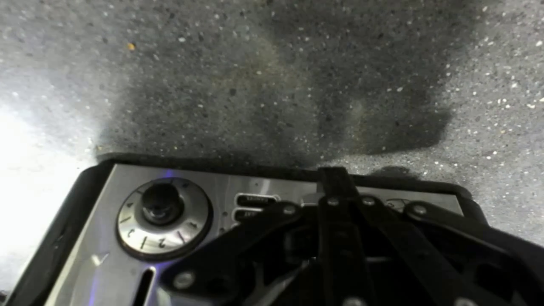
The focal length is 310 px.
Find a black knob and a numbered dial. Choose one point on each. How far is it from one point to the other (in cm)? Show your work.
Black knob: at (161, 200), depth ≈ 16.0 cm
Numbered dial: at (151, 238), depth ≈ 15.7 cm
Difference in the image plane ≈ 1.9 cm
Depth difference = 16.0 - 15.7 = 0.3 cm
Distance = √(difference in the image plane² + depth difference²) = √(1.9² + 0.3²) = 1.9 cm
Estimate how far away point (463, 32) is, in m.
0.14
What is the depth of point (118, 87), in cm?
16.5
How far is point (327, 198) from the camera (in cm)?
12.9
